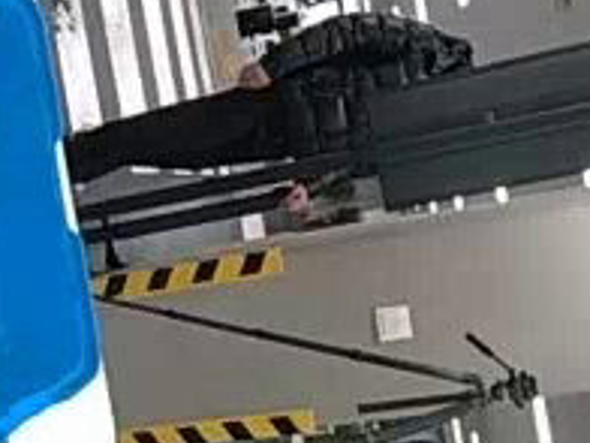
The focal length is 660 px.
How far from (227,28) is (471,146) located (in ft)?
19.88

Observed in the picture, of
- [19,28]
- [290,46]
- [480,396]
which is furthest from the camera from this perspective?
[290,46]

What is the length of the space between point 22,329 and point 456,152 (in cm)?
145.2

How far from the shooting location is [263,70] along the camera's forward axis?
236.1 centimetres

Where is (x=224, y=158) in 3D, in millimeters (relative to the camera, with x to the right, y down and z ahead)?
(-282, -247, 2527)

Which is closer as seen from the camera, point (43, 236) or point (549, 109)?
point (43, 236)

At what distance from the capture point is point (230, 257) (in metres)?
2.58

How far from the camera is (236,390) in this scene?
2.61m

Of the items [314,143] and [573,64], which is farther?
[314,143]

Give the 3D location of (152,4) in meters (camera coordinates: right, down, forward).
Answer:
(-1.031, -1.557, 4.551)

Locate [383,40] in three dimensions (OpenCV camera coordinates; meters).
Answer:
(0.313, -0.654, 2.384)

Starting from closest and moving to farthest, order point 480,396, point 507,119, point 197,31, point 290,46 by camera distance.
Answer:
point 480,396 → point 507,119 → point 290,46 → point 197,31

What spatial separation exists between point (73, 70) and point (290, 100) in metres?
1.12

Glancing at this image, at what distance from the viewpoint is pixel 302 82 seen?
2.38 meters

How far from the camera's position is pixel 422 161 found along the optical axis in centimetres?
180.3

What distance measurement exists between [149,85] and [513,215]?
2.50 metres

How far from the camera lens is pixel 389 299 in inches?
100.31

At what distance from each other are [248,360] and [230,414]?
23.2 cm

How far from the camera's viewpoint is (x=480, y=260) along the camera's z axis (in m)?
2.52

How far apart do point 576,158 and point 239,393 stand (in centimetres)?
150.6

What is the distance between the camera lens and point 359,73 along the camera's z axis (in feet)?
7.91

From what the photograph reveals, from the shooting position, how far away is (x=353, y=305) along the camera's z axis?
2.56 meters
